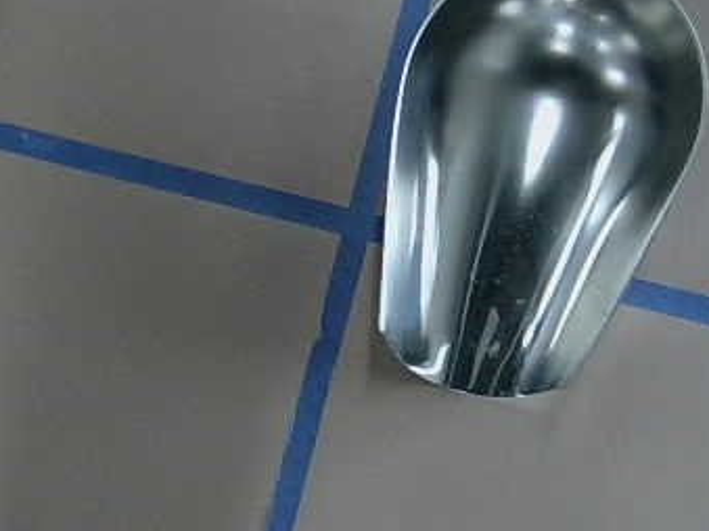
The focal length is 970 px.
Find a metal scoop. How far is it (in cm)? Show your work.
Location: (553, 90)
Opposite edges: (410, 54), (687, 161)
Size in pixels = √((687 − 410)² + (161 − 54)²) = 297 px
Actual size ≈ 9.5 cm
Distance from the camera = focal length × actual size / size in pixels = 970 × 9.5 / 297 = 31.0 cm
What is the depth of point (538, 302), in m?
0.321
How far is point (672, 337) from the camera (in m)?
0.343
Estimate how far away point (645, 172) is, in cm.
31.1
